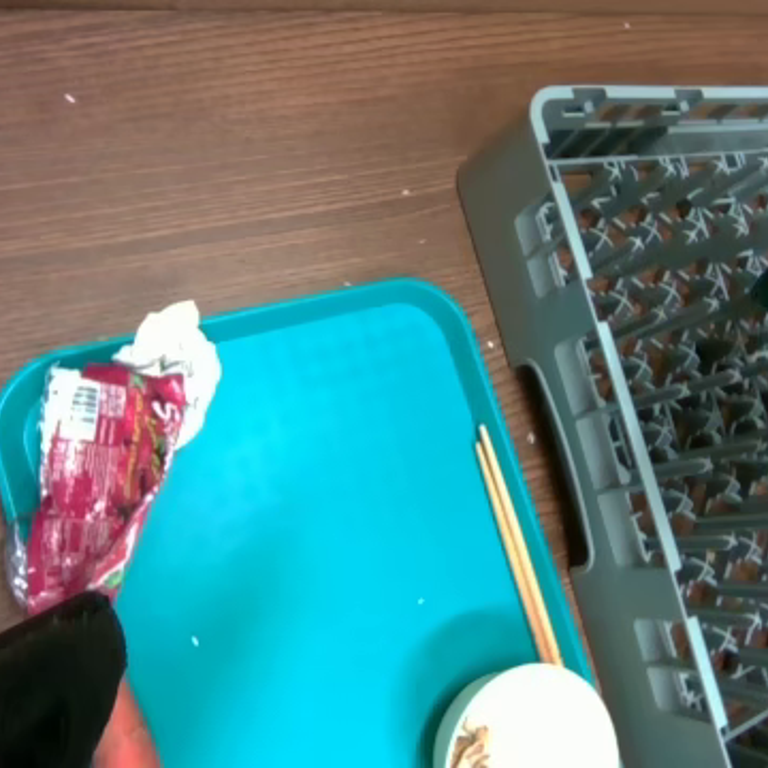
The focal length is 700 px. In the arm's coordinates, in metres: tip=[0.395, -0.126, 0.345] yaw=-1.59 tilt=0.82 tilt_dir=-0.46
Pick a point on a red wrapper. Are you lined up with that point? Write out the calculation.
Red wrapper: pixel (116, 408)
Going straight down, the gripper lands at: (200, 582)
Gap right in the picture ≈ -0.056 m
Gap up in the picture ≈ 0.092 m
Picture right, in the arm's axes = (cos(yaw), sin(yaw)) = (cos(-1.59), sin(-1.59)) = (-0.019, -1.000)
Picture up, in the arm's axes = (-sin(yaw), cos(yaw)) = (1.000, -0.019)
Move = gap right × picture right + gap up × picture up = -0.056 × (-0.019, -1.000) + 0.092 × (1.000, -0.019) = (0.093, 0.054) m
Goal = tip + move = (0.395, -0.126) + (0.093, 0.054) = (0.488, -0.072) m
Distance to move = √(0.093² + 0.054²) = 0.108 m
Lined up (within 0.02 m)? 0.108 ≥ 0.02, so no
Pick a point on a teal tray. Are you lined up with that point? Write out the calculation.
Teal tray: pixel (318, 606)
Going straight down, the gripper lands at: (200, 582)
Gap right in the picture ≈ 0.071 m
Gap up in the picture ≈ -0.014 m
Picture right, in the arm's axes = (cos(yaw), sin(yaw)) = (cos(-1.59), sin(-1.59)) = (-0.019, -1.000)
Picture up, in the arm's axes = (-sin(yaw), cos(yaw)) = (1.000, -0.019)
Move = gap right × picture right + gap up × picture up = 0.071 × (-0.019, -1.000) + (-0.014) × (1.000, -0.019) = (-0.015, -0.071) m
Goal = tip + move = (0.395, -0.126) + (-0.015, -0.071) = (0.380, -0.197) m
Distance to move = √((-0.015)² + (-0.071)²) = 0.073 m
Lined up (within 0.02 m)? 0.073 ≥ 0.02, so no
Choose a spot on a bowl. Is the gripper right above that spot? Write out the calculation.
Bowl: pixel (538, 707)
Going straight down, the gripper lands at: (200, 582)
Gap right in the picture ≈ 0.216 m
Gap up in the picture ≈ -0.077 m
Picture right, in the arm's axes = (cos(yaw), sin(yaw)) = (cos(-1.59), sin(-1.59)) = (-0.019, -1.000)
Picture up, in the arm's axes = (-sin(yaw), cos(yaw)) = (1.000, -0.019)
Move = gap right × picture right + gap up × picture up = 0.216 × (-0.019, -1.000) + (-0.077) × (1.000, -0.019) = (-0.081, -0.215) m
Goal = tip + move = (0.395, -0.126) + (-0.081, -0.215) = (0.314, -0.341) m
Distance to move = √((-0.081)² + (-0.215)²) = 0.230 m
Lined up (within 0.02 m)? 0.230 ≥ 0.02, so no
